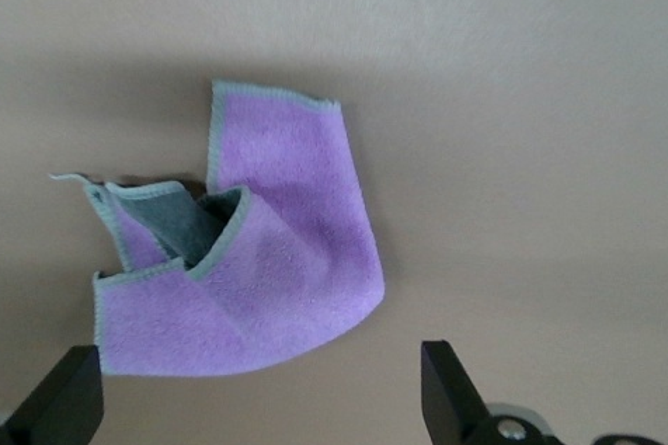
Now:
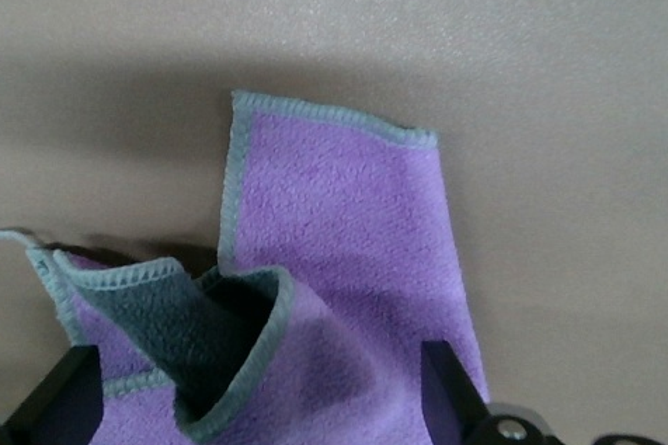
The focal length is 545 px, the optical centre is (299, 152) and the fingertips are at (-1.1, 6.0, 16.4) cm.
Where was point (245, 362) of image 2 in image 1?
[220, 235]
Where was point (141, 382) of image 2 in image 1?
[160, 269]
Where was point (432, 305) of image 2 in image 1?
[343, 211]
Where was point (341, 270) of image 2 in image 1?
[285, 192]
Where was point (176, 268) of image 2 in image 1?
[180, 187]
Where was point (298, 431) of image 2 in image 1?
[254, 277]
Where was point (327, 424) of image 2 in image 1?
[273, 276]
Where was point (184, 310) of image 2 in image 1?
[186, 211]
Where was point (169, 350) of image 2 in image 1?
[178, 233]
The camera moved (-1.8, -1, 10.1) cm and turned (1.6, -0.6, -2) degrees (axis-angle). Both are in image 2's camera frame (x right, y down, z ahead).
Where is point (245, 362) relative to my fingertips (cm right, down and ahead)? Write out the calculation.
Match in image 1: (220, 235)
Lens distortion: small
Without the rotation = (220, 235) rotated by (-1.6, 0.6, 2) degrees = (222, 248)
Parallax in y = 248 - 362 = -114 px
Pixels from centre = 248 - 152 = 96 px
Depth = (focal length * move down - pixels from centre * move ahead) / parallax = (545 * (-1) - 96 * 10.1) / (-114) = (-545 - 969.6) / (-114) = -1514.6 / (-114) = 13.3 cm
Right of the camera = (x - centre x) * depth / focal length = (245 - 299) * 13.3 / 545 = -1.3 cm
Down from the camera = (y - centre y) * depth / focal length = (362 - 152) * 13.3 / 545 = 5.1 cm
From the fingertips = (right, down, depth) - fingertips = (-1.3, 5.1, 13.3) - (-1.1, 6.0, 16.4) = (-0.2, -0.9, -3.1) cm
Between the fingers? maybe
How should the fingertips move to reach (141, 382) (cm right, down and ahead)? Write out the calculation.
Match in image 1: (160, 269)
Lens distortion: small
Without the rotation = (160, 269) rotated by (-1.6, 0.6, 2) degrees = (161, 280)
Parallax in y = 280 - 382 = -102 px
Pixels from centre = 280 - 152 = 128 px
Depth = (focal length * move down - pixels from centre * move ahead) / parallax = (545 * (-1) - 128 * 10.1) / (-102) = (-545 - 1292.8) / (-102) = -1837.8 / (-102) = 18.0 cm
Right of the camera = (x - centre x) * depth / focal length = (141 - 299) * 18.0 / 545 = -5.2 cm
Down from the camera = (y - centre y) * depth / focal length = (382 - 152) * 18.0 / 545 = 7.6 cm
From the fingertips = (right, down, depth) - fingertips = (-5.2, 7.6, 18.0) - (-1.1, 6.0, 16.4) = (-4.1, 1.6, 1.6) cm
Between the fingers? no
